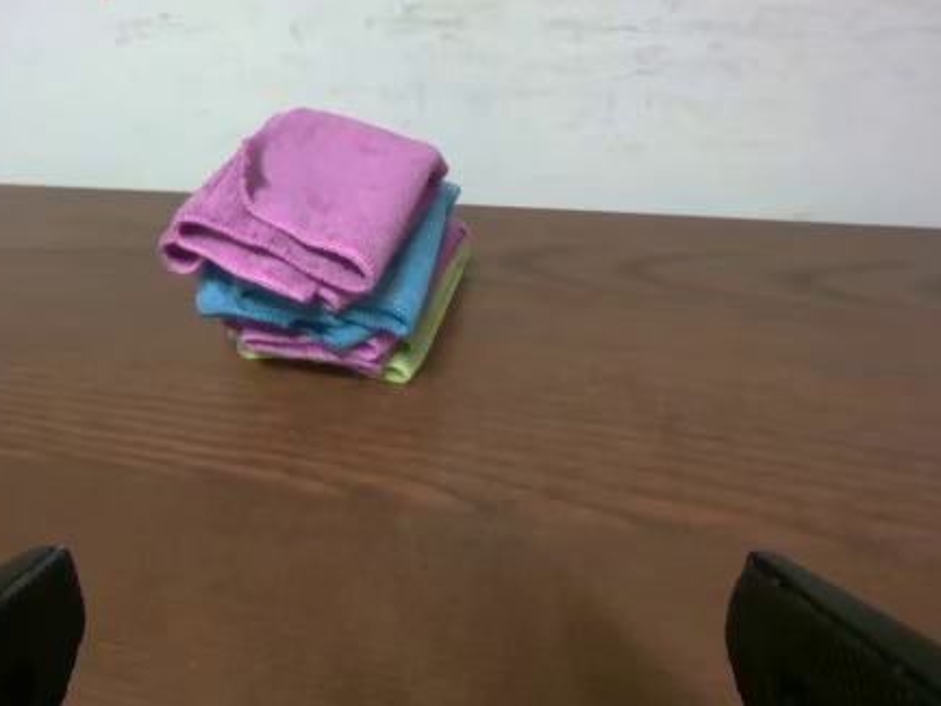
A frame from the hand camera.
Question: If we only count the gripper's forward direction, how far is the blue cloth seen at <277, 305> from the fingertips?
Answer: 27.4 cm in the pointing direction.

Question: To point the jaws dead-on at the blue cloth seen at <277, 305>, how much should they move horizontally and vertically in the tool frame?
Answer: You'd move 6.5 cm to the left and 7.9 cm down.

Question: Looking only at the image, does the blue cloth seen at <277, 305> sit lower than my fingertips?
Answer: No.

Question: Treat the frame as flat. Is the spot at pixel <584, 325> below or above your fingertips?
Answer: The spot at pixel <584, 325> appears above the fingertips in the frame.

